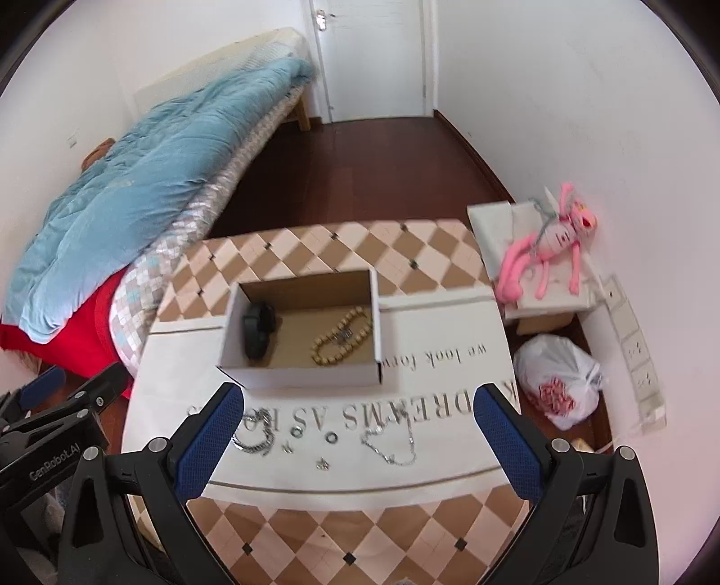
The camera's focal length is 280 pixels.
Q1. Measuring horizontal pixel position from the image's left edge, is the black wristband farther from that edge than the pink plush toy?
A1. No.

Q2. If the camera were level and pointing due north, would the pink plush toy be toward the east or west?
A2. East.

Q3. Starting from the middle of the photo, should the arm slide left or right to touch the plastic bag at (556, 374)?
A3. Right.

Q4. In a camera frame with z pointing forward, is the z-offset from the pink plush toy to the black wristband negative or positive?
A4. Negative.

